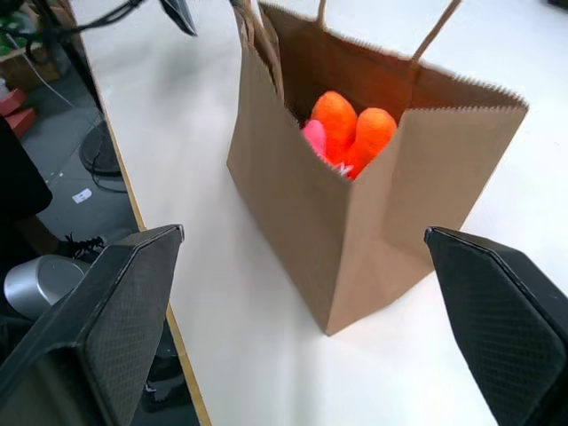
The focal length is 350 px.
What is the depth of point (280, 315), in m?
0.24
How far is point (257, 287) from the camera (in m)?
0.25
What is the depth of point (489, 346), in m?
0.07
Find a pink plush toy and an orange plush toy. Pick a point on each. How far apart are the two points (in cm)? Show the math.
Pink plush toy: pixel (314, 132), depth ≈ 25.0 cm
Orange plush toy: pixel (334, 111), depth ≈ 25.0 cm
Gap across the image ≈ 2.1 cm
Depth gap = 25.0 − 25.0 = 0.0 cm
Total distance = √(gap across the image² + depth gap²) = √(2.1² + 0.0²) = 2.1 cm
